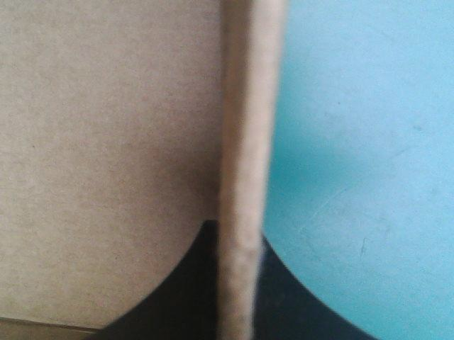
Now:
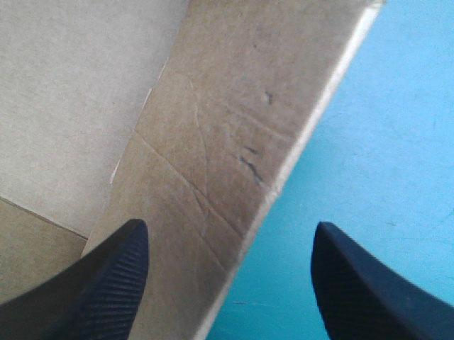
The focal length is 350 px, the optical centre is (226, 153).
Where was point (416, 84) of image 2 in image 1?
[342, 200]
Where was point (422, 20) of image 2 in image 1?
[359, 118]
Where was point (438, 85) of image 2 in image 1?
[371, 205]
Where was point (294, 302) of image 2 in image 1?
out of view
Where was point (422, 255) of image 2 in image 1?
out of view
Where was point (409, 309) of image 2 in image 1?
on the gripper
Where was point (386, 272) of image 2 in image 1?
on the gripper
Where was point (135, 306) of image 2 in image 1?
on the gripper
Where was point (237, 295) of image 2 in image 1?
out of view
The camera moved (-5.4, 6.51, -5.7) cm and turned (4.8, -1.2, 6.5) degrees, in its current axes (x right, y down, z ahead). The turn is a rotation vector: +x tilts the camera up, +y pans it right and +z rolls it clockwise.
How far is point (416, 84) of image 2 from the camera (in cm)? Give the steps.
Match in image 1: (342, 200)
Lens distortion: small
With the camera's turn undone = (342, 200) rotated by (-4.8, 1.2, -6.5) degrees = (358, 216)
Disparity in y = 216 - 84 = 132 px
Pixels from centre = 216 - 153 = 63 px
Depth = (focal length × move down - pixels from centre × move ahead) / disparity = (350 × 6.51 - 63 × (-5.7)) / 132 = (2278.5 - (-359.1)) / 132 = 2637.6 / 132 = 20.0 cm
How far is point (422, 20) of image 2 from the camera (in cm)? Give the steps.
Match in image 1: (359, 118)
Lens distortion: small
With the camera's turn undone = (359, 118) rotated by (-4.8, 1.2, -6.5) degrees = (363, 132)
Disparity in y = 132 - 20 = 112 px
Pixels from centre = 132 - 153 = -21 px
Depth = (focal length × move down - pixels from centre × move ahead) / disparity = (350 × 6.51 - (-21) × (-5.7)) / 112 = (2278.5 - 119.7) / 112 = 2158.8 / 112 = 19.3 cm
